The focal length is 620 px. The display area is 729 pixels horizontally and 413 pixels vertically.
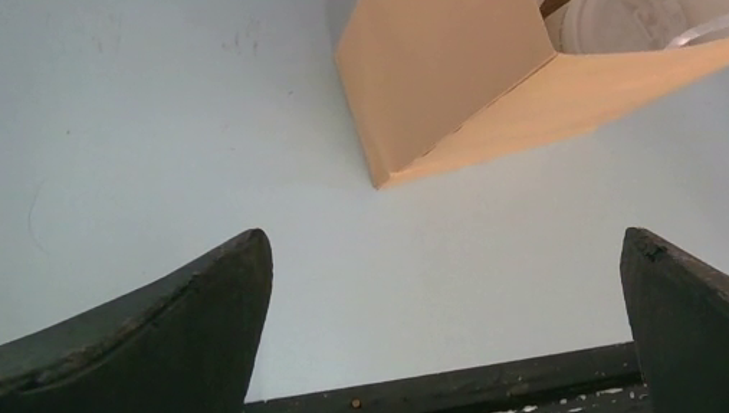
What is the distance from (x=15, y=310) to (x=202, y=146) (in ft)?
0.491

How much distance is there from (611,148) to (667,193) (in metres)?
0.070

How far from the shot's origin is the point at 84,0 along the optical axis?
0.447m

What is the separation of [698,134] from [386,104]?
1.122ft

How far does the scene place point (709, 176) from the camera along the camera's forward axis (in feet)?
1.794

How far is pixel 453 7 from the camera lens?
10.87 inches

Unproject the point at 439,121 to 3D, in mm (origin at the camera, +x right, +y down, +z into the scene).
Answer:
(41, -45, 326)

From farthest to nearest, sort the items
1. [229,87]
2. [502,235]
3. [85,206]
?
[502,235] > [229,87] > [85,206]

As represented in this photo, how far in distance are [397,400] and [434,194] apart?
0.155 metres

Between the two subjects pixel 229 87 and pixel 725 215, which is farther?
pixel 725 215

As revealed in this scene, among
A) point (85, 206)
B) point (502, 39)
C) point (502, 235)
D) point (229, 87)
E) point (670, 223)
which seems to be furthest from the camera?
point (670, 223)

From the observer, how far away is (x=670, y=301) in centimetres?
10.9

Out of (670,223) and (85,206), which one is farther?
(670,223)

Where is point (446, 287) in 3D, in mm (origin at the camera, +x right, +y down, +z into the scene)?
(64, 62, 476)

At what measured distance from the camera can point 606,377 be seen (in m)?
0.496

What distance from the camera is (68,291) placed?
1.384 ft

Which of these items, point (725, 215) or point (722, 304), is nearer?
point (722, 304)

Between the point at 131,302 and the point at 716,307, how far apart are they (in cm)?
9.2

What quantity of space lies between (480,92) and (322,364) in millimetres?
252

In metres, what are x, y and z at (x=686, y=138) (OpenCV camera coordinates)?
(0.305, -0.063, 0.546)

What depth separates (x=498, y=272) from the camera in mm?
487

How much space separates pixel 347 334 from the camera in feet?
1.495

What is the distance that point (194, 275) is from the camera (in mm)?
116
